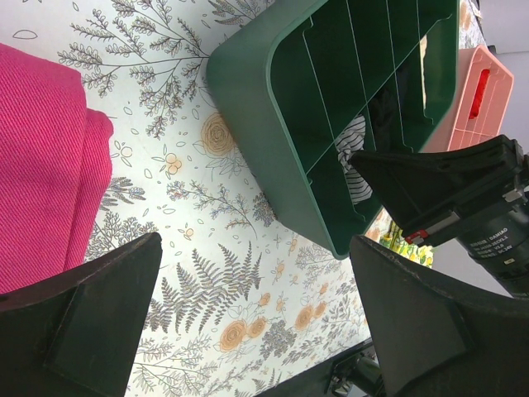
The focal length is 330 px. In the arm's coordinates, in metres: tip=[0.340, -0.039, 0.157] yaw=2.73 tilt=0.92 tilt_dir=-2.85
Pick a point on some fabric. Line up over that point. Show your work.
Fabric: at (55, 167)
Where the gripper would land: (125, 182)
Offset right in the image ≈ -0.053 m
Offset up in the image ≈ 0.027 m
Image right, in the arm's axes = (cos(yaw), sin(yaw)) = (cos(2.73), sin(2.73)) = (-0.916, 0.400)
Image up, in the arm's axes = (-sin(yaw), cos(yaw)) = (-0.400, -0.916)
Move = offset right × image right + offset up × image up = -0.053 × (-0.916, 0.400) + 0.027 × (-0.400, -0.916) = (0.038, -0.046) m
New position = tip + move = (0.340, -0.039) + (0.038, -0.046) = (0.378, -0.085) m
Distance to move = √(0.038² + (-0.046)²) = 0.060 m
Already lined up (within 0.02 m)? 0.060 ≥ 0.02, so no
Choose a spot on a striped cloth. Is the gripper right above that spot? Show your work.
Striped cloth: at (350, 141)
Where the gripper would land: (125, 182)
Offset right in the image ≈ 0.205 m
Offset up in the image ≈ 0.016 m
Image right, in the arm's axes = (cos(yaw), sin(yaw)) = (cos(2.73), sin(2.73)) = (-0.916, 0.400)
Image up, in the arm's axes = (-sin(yaw), cos(yaw)) = (-0.400, -0.916)
Move = offset right × image right + offset up × image up = 0.205 × (-0.916, 0.400) + 0.016 × (-0.400, -0.916) = (-0.194, 0.067) m
New position = tip + move = (0.340, -0.039) + (-0.194, 0.067) = (0.146, 0.028) m
Distance to move = √((-0.194)² + 0.067²) = 0.205 m
Lined up (within 0.02 m)? 0.205 ≥ 0.02, so no
